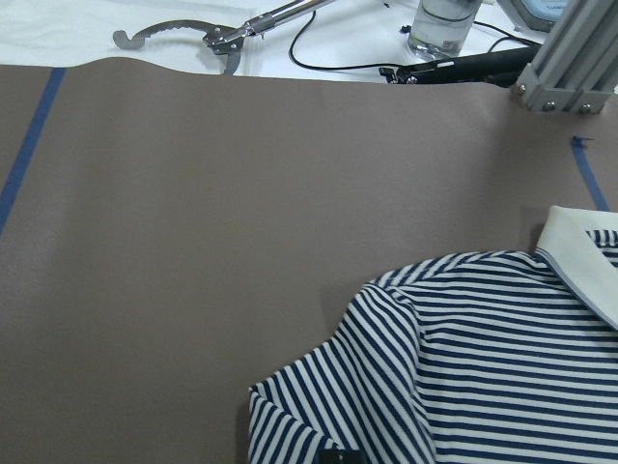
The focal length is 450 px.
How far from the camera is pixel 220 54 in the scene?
515 mm

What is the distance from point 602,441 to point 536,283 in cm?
9.0

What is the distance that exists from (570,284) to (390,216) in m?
0.116

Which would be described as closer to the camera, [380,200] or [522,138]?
[380,200]

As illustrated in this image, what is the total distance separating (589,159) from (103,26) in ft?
1.758

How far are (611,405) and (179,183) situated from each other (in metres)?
0.284

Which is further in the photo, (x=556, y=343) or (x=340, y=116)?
(x=340, y=116)

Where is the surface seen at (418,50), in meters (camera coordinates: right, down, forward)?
(0.140, -0.235, 0.575)

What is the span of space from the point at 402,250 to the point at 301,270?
66mm

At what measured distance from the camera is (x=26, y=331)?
231 mm

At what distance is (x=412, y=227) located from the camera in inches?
11.63

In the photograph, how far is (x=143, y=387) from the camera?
0.732 feet

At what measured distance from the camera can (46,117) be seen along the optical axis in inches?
12.28

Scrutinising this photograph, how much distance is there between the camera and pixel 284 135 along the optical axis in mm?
328

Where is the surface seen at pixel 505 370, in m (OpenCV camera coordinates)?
(0.108, 0.075, 0.247)

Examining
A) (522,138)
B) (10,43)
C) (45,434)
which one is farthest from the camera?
(10,43)

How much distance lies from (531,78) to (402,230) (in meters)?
0.179

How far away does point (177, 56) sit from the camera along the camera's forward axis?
1.710 feet

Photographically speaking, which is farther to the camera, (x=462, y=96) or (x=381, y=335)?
(x=462, y=96)

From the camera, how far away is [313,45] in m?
0.565

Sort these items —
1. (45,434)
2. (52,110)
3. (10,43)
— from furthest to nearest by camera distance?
(10,43) > (52,110) > (45,434)

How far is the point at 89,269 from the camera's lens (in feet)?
0.833

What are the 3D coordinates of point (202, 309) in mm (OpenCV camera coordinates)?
(-59, 42, 249)
